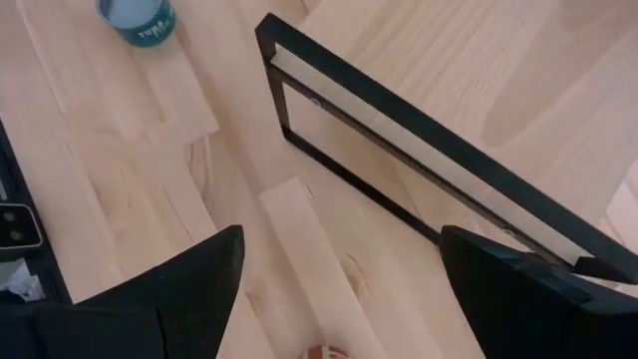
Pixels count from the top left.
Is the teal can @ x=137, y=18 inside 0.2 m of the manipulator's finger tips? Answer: No.
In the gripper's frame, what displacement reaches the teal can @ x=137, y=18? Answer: 0.187 m left, then 0.095 m up, then 0.254 m forward.
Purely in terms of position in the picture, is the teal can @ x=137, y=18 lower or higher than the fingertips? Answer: Higher.
